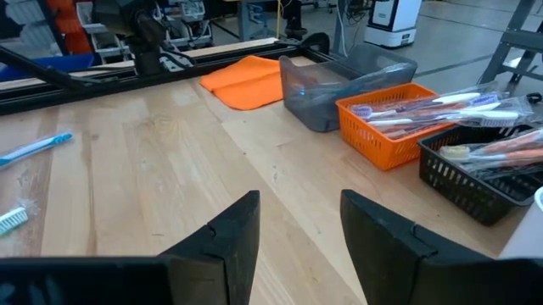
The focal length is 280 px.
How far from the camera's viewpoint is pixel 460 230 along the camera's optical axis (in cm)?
28.3

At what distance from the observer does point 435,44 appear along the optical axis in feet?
11.610

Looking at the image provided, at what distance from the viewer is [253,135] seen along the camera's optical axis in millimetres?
422

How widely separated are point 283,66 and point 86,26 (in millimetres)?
1925

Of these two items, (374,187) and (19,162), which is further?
(19,162)

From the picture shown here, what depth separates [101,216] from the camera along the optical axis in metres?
0.300

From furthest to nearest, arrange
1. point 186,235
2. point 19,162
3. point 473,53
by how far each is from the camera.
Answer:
point 473,53, point 19,162, point 186,235

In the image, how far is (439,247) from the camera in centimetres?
6.1

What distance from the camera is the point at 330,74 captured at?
52.2cm

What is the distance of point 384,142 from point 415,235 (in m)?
0.279

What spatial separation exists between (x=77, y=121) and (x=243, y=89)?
0.294 metres

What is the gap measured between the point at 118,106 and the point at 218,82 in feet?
0.630

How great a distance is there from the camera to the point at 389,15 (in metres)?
3.256

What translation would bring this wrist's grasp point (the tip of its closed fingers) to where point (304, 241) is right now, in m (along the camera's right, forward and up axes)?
(0.021, 0.165, -0.070)

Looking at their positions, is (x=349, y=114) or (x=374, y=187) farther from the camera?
(x=349, y=114)

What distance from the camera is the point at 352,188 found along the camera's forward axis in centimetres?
33.3

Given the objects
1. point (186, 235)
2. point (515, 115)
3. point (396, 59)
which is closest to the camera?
point (186, 235)

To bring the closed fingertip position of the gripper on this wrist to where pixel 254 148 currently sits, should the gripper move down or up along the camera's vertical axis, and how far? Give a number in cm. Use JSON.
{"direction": "up", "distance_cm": 2.6}

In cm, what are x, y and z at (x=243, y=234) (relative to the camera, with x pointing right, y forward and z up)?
(-0.8, 7.2, -2.1)

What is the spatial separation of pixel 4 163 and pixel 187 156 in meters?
0.240

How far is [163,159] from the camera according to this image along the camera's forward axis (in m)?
0.377

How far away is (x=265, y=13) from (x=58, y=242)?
3617 mm

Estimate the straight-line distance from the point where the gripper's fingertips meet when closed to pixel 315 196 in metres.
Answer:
0.218

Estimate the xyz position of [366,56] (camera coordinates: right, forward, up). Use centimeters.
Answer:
(17.6, 51.1, 18.2)

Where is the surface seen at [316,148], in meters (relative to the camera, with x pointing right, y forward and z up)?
(0.062, 0.396, 0.007)

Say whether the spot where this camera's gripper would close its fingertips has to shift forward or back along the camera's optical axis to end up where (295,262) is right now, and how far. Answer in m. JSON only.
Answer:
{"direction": "forward", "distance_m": 0.148}

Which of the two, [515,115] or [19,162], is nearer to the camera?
[515,115]
